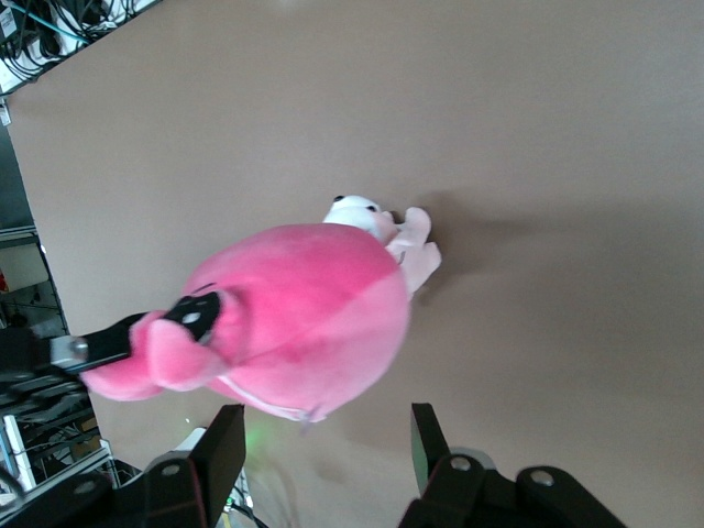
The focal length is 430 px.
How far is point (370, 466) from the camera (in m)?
0.807
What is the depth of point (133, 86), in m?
0.917
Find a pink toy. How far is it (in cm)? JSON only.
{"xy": [289, 321], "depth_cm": 25.4}
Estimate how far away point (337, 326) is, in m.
0.262
